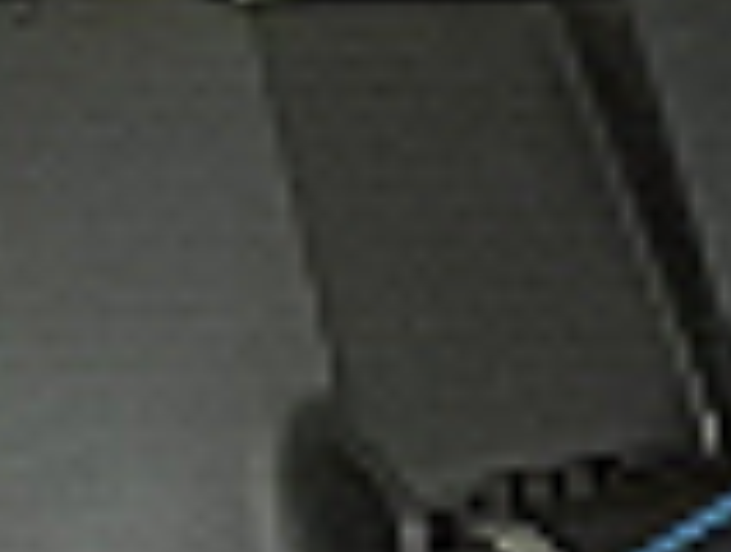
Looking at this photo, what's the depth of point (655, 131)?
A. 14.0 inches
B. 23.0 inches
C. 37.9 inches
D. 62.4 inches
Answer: B
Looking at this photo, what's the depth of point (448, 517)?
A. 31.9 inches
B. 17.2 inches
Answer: B
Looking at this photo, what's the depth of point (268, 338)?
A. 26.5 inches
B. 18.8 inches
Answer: B
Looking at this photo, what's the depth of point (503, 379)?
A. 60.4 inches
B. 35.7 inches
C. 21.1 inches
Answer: C
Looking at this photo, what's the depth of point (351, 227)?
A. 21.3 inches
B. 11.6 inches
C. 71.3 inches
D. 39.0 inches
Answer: A
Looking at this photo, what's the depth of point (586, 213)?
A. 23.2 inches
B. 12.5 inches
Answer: A
